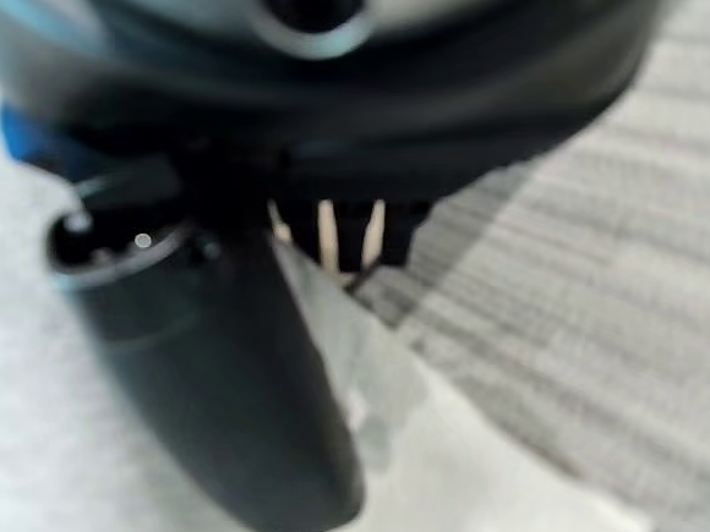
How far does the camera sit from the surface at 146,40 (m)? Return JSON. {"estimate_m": 0.041}
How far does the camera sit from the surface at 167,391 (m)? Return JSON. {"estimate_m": 0.061}
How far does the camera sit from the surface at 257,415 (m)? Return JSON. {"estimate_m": 0.066}
